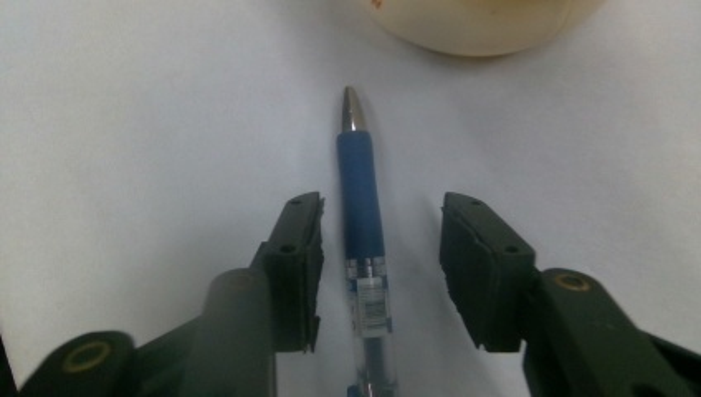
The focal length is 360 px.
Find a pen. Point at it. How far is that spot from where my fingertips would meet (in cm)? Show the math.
Where the fingertips would meet: at (378, 219), depth ≈ 11.2 cm
Pen: at (366, 270), depth ≈ 10.3 cm
Forward = object depth − fingertip depth = 10.3 − 11.2 = -0.9 cm
Right of the fingertips ≈ -0.4 cm
Down from the fingertips ≈ 1.4 cm
Total distance = √(forward² + right² + down²) = √((-0.9)² + (-0.4)² + 1.4²) = 1.7 cm
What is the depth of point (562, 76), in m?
0.12
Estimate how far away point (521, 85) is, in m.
0.12
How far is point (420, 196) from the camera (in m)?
0.12
